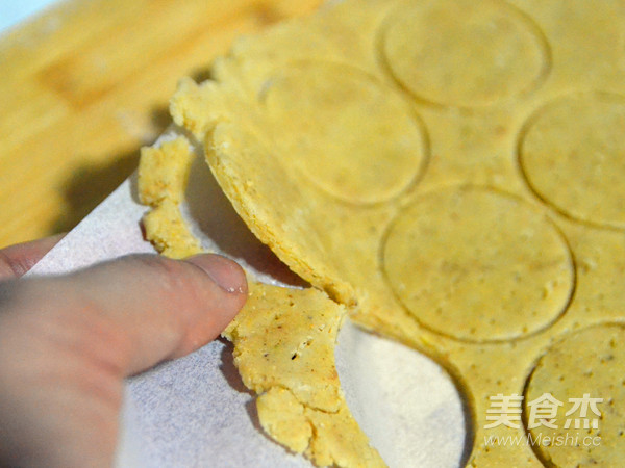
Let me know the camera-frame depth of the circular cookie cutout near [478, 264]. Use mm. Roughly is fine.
272

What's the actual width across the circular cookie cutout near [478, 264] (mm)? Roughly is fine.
49

